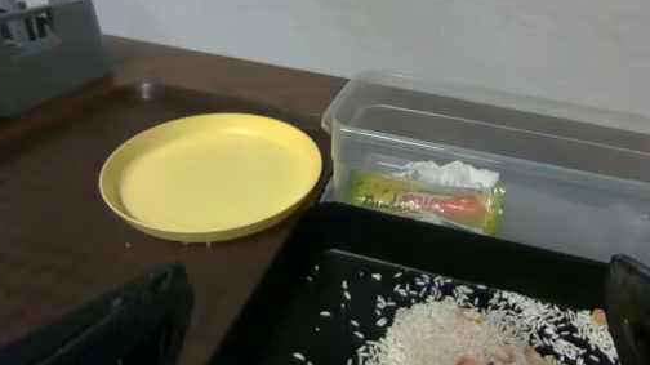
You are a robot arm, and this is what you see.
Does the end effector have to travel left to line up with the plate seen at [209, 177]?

yes

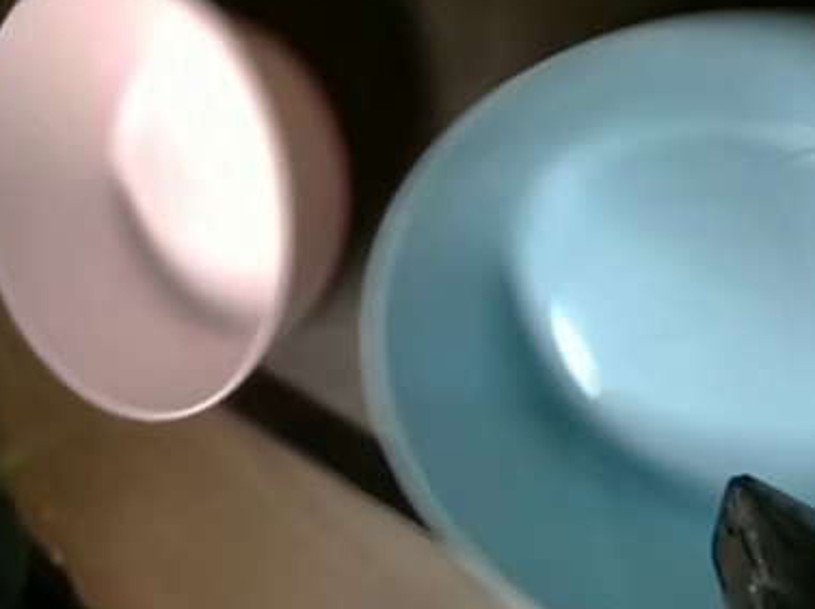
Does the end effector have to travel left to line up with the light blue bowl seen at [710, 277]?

no

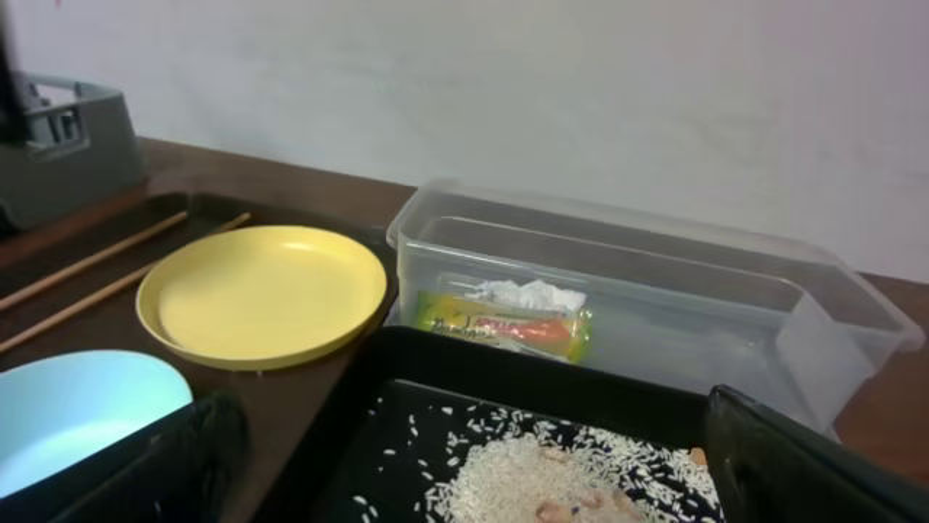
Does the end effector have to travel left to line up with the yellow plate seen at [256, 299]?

yes

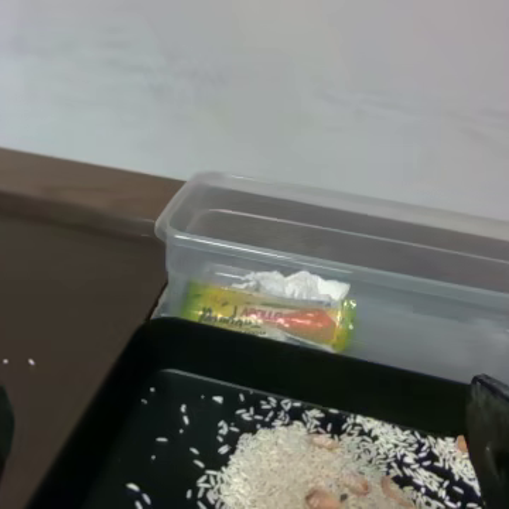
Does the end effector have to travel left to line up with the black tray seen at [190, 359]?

yes

